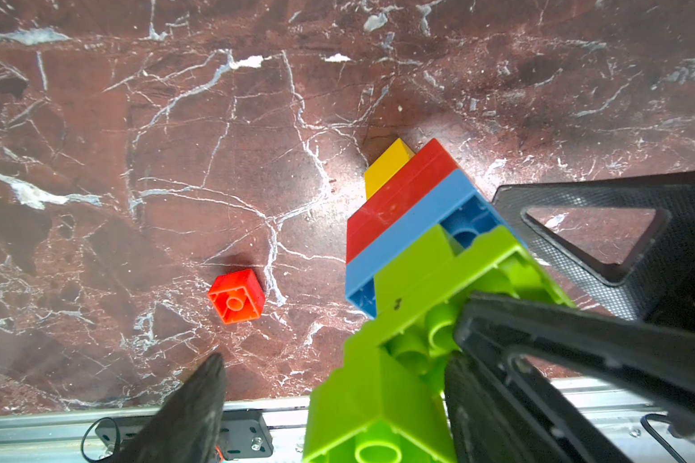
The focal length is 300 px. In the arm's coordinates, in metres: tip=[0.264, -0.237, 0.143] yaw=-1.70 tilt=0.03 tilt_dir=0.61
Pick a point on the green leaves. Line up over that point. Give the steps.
Green leaves: pixel (376, 391)
Where the gripper would land: (336, 365)
Offset right in the image ≈ 0.011 m
Offset up in the image ≈ 0.007 m (measured in the arm's xy plane; from this camera angle, the point appears below the landing spot)
Image right, in the arm's axes = (cos(yaw), sin(yaw)) = (cos(-1.70), sin(-1.70)) = (-0.129, -0.992)
Image up, in the arm's axes = (-sin(yaw), cos(yaw)) = (0.992, -0.129)
Move = offset right * image right + offset up * image up = 0.011 * (-0.129, -0.992) + 0.007 * (0.992, -0.129) = (0.006, -0.012) m
Target = tip + move = (0.264, -0.237) + (0.006, -0.012) = (0.270, -0.249) m
Length of the move = sqrt(0.006^2 + (-0.012)^2) = 0.013 m
Lined up before moving (within 0.02 m)? 0.013 < 0.02, so yes
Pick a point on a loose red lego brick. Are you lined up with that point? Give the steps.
Loose red lego brick: pixel (236, 297)
Where the gripper would land: (336, 365)
Offset right in the image ≈ -0.078 m
Offset up in the image ≈ -0.080 m (measured in the arm's xy plane; from this camera angle, the point appears above the landing spot)
Image right, in the arm's axes = (cos(yaw), sin(yaw)) = (cos(-1.70), sin(-1.70)) = (-0.129, -0.992)
Image up, in the arm's axes = (-sin(yaw), cos(yaw)) = (0.992, -0.129)
Move = offset right * image right + offset up * image up = -0.078 * (-0.129, -0.992) + (-0.080) * (0.992, -0.129) = (-0.069, 0.088) m
Target = tip + move = (0.264, -0.237) + (-0.069, 0.088) = (0.195, -0.149) m
Length of the move = sqrt((-0.069)^2 + 0.088^2) = 0.112 m
Lined up (within 0.02 m)? 0.112 >= 0.02, so no
